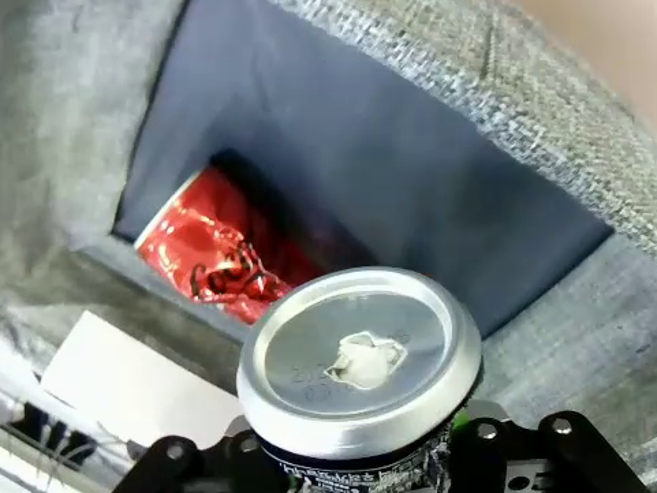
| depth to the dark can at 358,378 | 10.2 cm |
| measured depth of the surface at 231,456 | 10.5 cm |
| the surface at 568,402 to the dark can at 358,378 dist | 16.3 cm |
